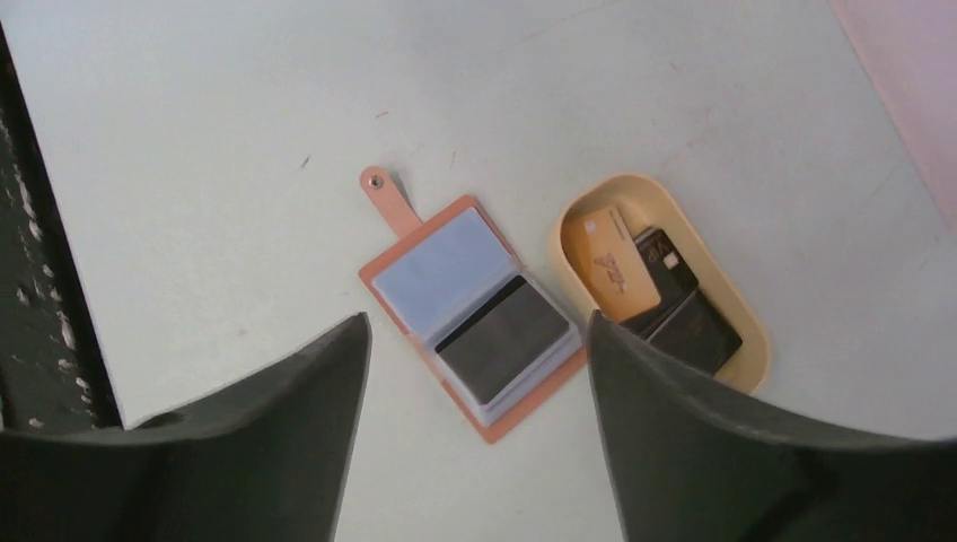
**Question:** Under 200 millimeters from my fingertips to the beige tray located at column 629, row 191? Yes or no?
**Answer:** No.

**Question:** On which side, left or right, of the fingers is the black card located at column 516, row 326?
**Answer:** right

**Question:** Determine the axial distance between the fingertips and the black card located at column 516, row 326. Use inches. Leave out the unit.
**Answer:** 4.2

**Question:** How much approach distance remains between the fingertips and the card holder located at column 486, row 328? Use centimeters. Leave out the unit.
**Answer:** 10.6

